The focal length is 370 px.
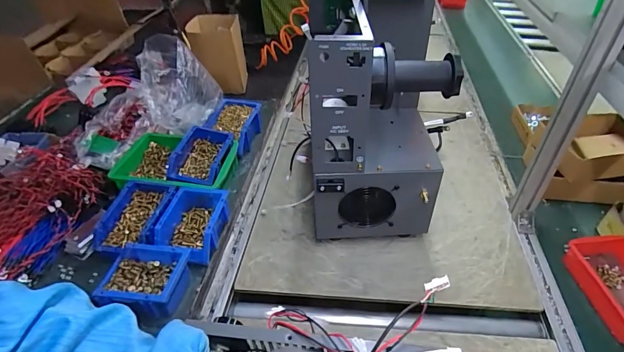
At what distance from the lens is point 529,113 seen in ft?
3.711

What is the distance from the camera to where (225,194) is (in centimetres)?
80.2

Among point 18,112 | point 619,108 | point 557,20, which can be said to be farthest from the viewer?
point 18,112

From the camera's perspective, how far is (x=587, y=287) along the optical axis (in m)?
0.679

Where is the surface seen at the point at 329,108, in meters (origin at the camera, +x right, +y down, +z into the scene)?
(0.030, -0.105, 0.573)

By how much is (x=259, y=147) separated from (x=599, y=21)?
813 millimetres

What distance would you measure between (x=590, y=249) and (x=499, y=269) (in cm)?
19.9

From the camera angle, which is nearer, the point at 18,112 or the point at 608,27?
the point at 608,27

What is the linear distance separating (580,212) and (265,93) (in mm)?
1042

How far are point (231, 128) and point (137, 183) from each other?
0.286 m

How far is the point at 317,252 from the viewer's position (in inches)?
31.02

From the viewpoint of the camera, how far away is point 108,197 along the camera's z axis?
85.9 centimetres

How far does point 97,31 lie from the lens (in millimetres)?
1734

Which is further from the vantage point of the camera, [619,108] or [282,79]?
[282,79]

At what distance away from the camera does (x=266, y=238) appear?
826mm

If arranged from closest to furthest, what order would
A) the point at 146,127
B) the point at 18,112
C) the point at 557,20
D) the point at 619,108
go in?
the point at 619,108
the point at 557,20
the point at 146,127
the point at 18,112

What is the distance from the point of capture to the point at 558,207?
865 millimetres

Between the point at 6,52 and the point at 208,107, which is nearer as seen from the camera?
the point at 208,107

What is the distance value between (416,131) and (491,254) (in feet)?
1.021

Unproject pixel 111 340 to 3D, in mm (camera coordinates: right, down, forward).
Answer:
(-163, 135, 327)

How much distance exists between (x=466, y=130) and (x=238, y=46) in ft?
2.560

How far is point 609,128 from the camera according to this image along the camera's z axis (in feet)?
3.139

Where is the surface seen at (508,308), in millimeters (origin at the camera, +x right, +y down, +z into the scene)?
(379, 253, 676)
